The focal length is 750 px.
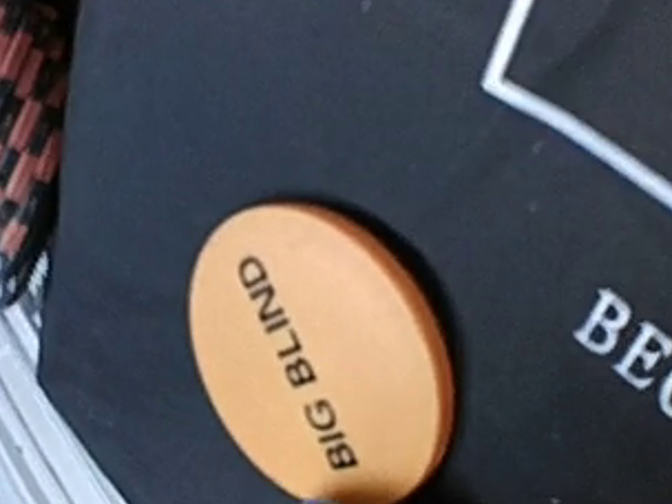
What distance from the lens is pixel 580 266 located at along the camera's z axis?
3.13 inches

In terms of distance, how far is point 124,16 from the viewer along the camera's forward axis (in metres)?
0.116

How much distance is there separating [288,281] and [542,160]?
0.043 metres

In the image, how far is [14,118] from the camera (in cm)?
13.6

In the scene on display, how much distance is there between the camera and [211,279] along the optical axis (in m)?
0.118

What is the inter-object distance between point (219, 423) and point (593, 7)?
0.094m

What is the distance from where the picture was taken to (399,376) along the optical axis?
98 millimetres

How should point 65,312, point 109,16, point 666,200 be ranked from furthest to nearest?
point 65,312 > point 109,16 > point 666,200

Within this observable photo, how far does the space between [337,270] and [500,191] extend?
0.087 ft

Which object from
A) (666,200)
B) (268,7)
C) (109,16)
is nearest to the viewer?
(666,200)

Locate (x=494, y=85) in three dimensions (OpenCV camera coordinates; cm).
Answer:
(1.8, -1.8, 8.1)

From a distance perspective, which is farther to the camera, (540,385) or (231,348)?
(231,348)

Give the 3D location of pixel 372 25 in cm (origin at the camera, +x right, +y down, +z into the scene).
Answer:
(0.5, -2.8, 8.9)

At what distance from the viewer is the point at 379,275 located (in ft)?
0.315

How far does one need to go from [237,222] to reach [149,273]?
1.16 inches

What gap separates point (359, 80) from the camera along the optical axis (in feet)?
0.303

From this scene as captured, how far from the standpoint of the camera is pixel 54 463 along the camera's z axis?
8.40 inches

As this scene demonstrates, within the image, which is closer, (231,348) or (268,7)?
(268,7)

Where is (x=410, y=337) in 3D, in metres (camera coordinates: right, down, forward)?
(0.009, 0.011, 0.095)

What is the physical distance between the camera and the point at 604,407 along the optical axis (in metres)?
0.081

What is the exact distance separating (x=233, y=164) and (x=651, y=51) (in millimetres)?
63

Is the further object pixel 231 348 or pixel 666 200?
pixel 231 348
